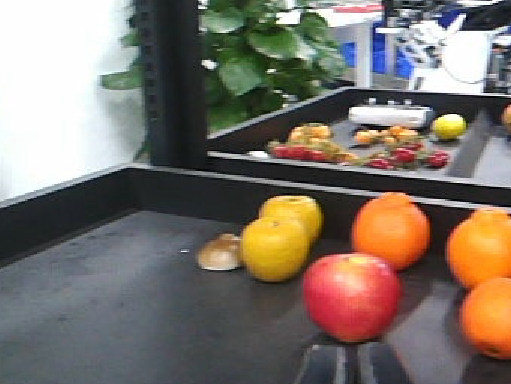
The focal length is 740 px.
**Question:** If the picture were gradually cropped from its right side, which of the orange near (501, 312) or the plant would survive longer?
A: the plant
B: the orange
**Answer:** A

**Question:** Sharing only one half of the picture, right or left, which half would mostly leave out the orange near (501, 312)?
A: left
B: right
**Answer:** A

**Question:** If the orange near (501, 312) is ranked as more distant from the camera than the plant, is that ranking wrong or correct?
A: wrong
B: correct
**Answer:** A

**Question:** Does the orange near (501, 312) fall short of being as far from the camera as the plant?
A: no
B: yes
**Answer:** B

